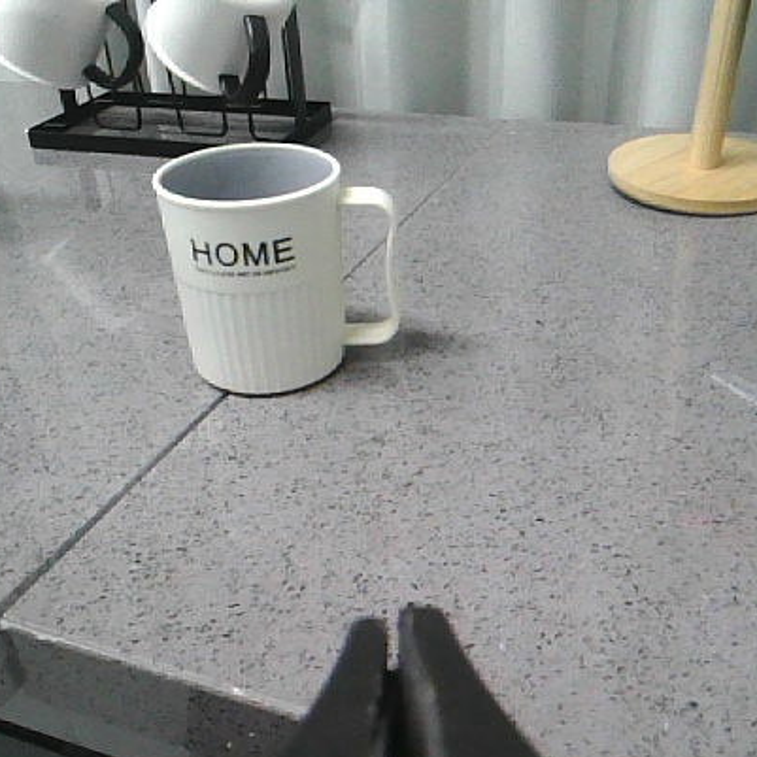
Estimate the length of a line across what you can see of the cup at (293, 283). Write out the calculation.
Physical size ≈ 11.6 cm
Opposite edges: (262, 144), (315, 382)
Size in the image = √((315 - 262)² + (382 - 144)²) = 244 px
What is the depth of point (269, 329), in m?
0.417
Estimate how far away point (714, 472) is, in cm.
37.8
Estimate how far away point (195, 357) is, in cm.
44.7
